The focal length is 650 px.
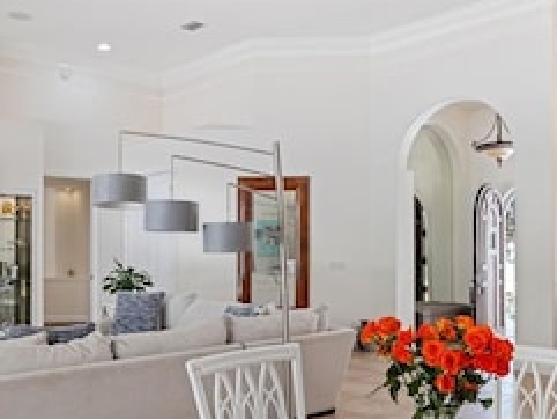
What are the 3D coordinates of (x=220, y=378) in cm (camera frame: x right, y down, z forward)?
(-22, 65, 250)

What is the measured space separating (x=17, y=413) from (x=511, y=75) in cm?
544

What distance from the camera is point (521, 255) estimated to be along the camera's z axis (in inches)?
255

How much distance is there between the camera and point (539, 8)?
6.31 m

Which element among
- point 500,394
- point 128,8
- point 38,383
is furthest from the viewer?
point 128,8

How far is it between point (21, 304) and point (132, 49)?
3493 mm

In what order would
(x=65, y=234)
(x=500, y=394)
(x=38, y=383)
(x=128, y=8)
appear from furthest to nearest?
(x=65, y=234) → (x=128, y=8) → (x=500, y=394) → (x=38, y=383)

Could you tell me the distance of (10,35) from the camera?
787 centimetres

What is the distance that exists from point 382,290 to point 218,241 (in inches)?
102

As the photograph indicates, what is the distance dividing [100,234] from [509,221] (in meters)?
5.93

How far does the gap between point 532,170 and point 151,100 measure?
18.6 ft

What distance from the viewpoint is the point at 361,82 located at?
8019 mm

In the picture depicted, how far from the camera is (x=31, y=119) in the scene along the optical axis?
8540mm

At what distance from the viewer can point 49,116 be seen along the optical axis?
342 inches

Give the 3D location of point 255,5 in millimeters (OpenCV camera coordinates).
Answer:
(-248, -2159, 6965)

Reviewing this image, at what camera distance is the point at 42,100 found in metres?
8.64

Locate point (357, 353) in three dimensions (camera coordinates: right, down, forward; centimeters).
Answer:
(94, 173, 784)

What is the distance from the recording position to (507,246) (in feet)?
31.7

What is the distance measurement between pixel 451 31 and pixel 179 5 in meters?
2.95

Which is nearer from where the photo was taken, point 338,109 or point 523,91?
point 523,91

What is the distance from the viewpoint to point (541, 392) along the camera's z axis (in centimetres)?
250

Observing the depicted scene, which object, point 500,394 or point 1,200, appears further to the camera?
point 1,200
